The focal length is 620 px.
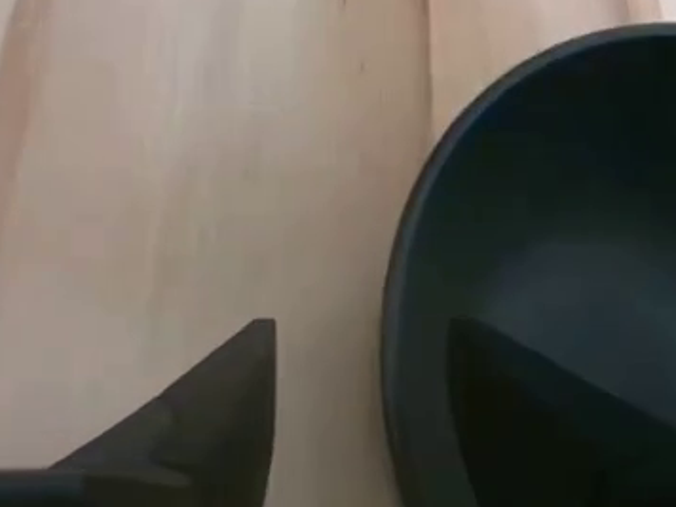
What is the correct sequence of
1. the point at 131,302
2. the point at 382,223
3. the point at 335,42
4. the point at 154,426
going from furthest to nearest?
the point at 335,42 > the point at 382,223 > the point at 131,302 > the point at 154,426

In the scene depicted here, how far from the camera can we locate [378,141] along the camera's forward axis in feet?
0.647

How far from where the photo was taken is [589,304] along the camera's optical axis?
0.158 meters

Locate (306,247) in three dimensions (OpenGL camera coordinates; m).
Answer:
(-0.009, 0.002, -0.180)

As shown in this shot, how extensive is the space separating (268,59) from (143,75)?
0.041m

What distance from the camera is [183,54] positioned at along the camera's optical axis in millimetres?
196

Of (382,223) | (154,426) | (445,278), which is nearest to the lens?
(154,426)

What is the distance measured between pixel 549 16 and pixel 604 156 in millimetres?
104

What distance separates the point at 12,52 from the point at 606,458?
0.196 meters

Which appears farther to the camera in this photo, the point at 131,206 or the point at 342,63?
the point at 342,63

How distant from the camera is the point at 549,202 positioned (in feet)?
0.498

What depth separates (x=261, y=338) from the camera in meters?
0.095

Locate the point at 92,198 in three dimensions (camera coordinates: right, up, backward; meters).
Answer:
(-0.071, 0.016, -0.174)

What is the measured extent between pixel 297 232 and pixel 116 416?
7.0cm

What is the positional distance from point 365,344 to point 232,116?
81 millimetres

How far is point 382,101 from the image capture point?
20.3cm

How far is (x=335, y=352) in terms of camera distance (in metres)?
0.171

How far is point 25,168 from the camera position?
0.570ft

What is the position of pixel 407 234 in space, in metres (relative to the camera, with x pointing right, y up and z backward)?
(0.012, 0.003, -0.108)

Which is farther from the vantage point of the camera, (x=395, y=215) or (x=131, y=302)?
(x=395, y=215)

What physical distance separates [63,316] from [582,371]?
0.438 feet

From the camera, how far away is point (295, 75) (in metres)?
0.201

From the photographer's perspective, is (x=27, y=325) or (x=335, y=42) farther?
(x=335, y=42)
